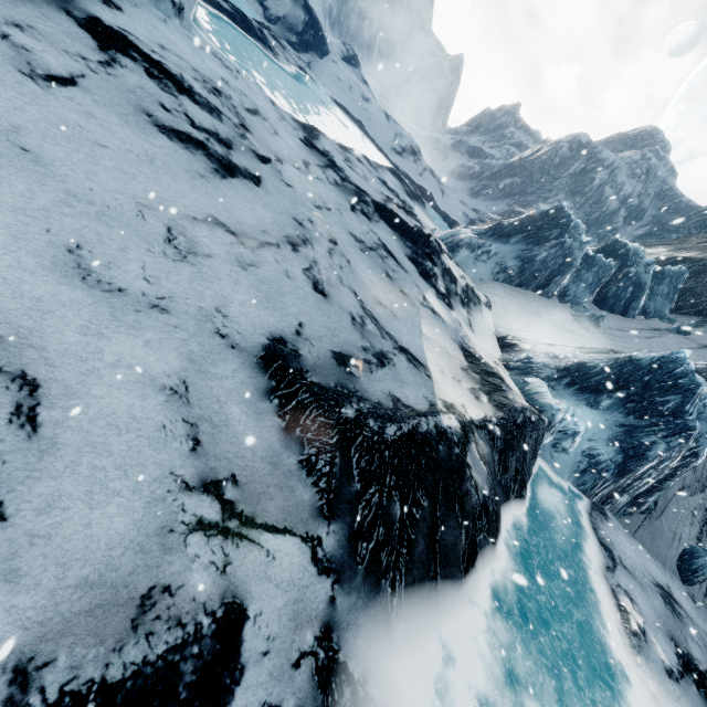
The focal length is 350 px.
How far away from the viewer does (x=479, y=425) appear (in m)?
9.02

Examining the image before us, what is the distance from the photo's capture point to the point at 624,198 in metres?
60.1

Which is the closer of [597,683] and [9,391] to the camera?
[9,391]

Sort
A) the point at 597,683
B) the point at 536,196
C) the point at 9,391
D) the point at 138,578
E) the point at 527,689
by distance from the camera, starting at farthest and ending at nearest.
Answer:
1. the point at 536,196
2. the point at 597,683
3. the point at 527,689
4. the point at 9,391
5. the point at 138,578

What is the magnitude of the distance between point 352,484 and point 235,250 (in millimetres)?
4763

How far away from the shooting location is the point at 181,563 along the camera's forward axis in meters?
3.19

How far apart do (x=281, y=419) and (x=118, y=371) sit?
2.14m

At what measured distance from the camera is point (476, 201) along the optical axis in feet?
202

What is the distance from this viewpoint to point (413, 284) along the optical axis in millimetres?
13445

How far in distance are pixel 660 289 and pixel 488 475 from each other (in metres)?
31.3

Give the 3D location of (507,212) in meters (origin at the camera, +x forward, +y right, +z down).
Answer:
(54.19, 23.62, -21.59)

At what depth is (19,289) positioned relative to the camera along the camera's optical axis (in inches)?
148

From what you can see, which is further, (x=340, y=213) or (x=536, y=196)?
(x=536, y=196)

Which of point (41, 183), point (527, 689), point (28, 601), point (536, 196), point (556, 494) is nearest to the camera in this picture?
point (28, 601)

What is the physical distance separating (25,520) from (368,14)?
98.3 m

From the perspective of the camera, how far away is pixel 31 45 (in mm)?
6090

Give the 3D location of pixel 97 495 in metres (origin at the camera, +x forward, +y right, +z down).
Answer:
(3.12, -2.26, 1.25)

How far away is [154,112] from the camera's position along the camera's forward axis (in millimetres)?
7617

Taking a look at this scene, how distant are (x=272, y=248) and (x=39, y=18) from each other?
6.12 metres

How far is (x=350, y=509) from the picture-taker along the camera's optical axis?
482 centimetres

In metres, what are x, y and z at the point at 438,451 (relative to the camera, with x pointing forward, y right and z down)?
(6.67, 1.59, 1.85)

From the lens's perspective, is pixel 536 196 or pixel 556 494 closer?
pixel 556 494

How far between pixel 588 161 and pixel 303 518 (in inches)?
3074
